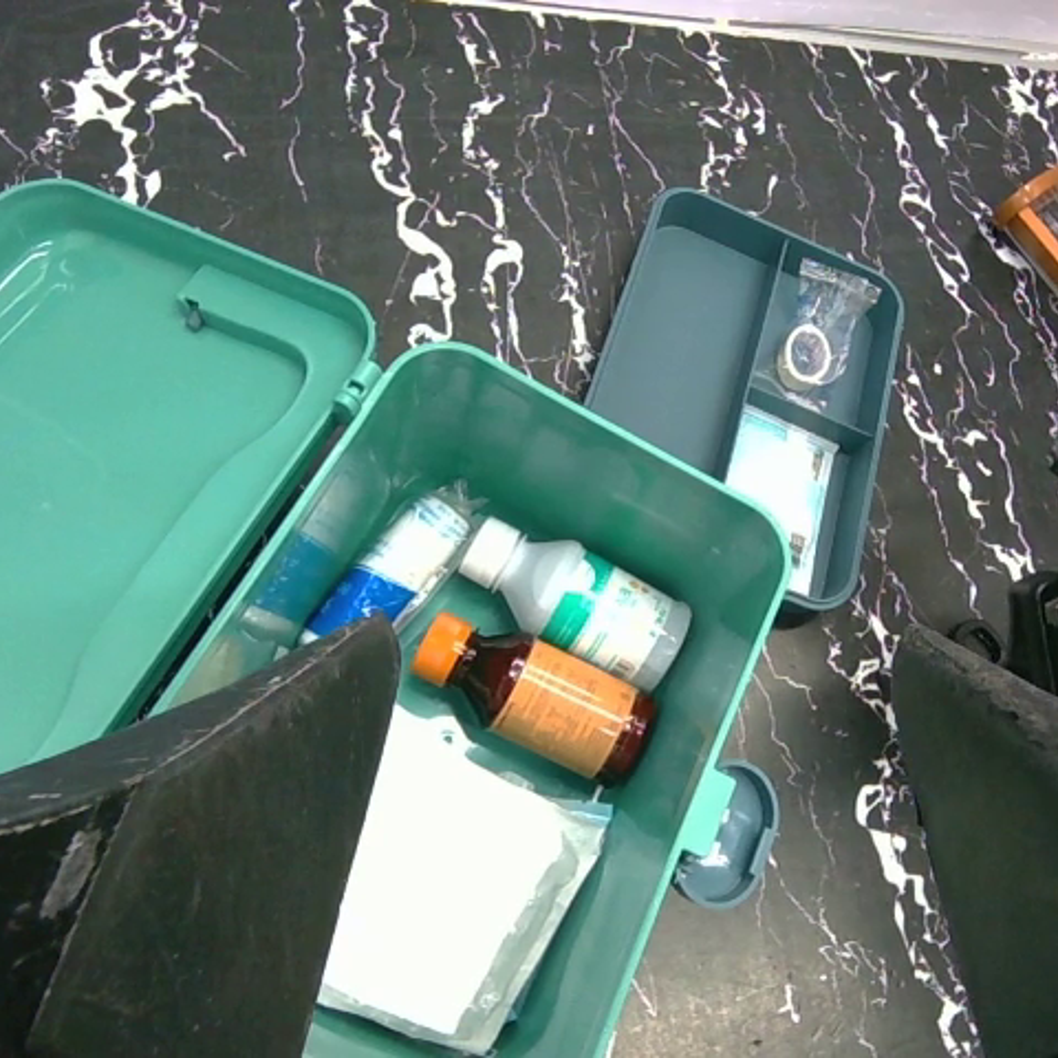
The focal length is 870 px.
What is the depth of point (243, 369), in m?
0.31
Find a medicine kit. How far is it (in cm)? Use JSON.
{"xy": [536, 441], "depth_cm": 33.3}
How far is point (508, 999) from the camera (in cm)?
29.9
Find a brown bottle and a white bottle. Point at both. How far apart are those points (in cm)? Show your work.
Brown bottle: at (545, 695), depth ≈ 34.7 cm
White bottle: at (589, 607), depth ≈ 36.5 cm
Difference across the image ≈ 3.8 cm
Depth difference = 36.5 - 34.7 = 1.8 cm
Total distance = sqrt(difference across the image^2 + depth difference^2) = sqrt(3.8^2 + 1.8^2) = 4.2 cm
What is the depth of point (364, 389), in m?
0.28
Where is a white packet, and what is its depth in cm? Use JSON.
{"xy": [457, 880], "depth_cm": 29.1}
